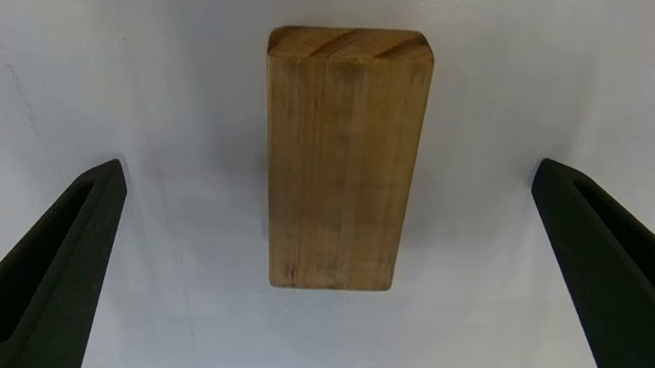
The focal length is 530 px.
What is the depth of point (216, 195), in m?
0.156
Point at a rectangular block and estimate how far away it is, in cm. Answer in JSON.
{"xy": [348, 74], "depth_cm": 10.4}
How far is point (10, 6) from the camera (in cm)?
12.3
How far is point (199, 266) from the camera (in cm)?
17.4
